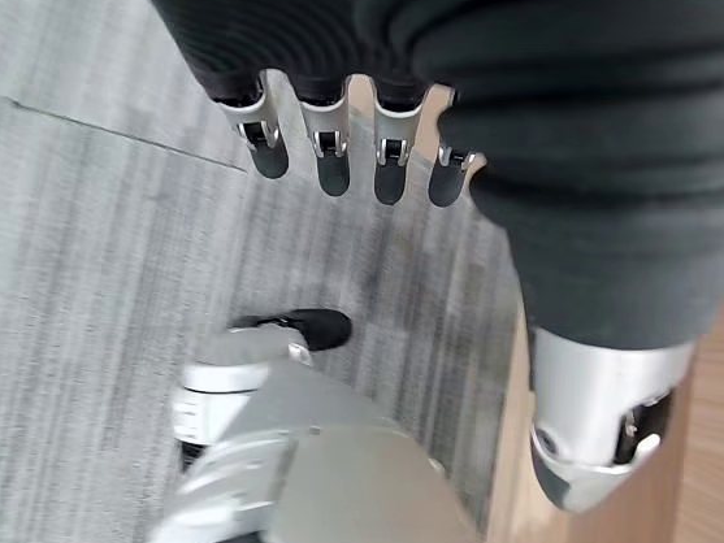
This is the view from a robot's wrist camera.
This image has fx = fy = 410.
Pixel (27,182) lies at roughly 0.535m from the camera.
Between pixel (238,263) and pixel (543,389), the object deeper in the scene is pixel (238,263).
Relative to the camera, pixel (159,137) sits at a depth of 0.584m.
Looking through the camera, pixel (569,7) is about 0.048m away.
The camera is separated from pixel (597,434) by 0.078m.
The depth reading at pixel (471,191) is 0.077m.
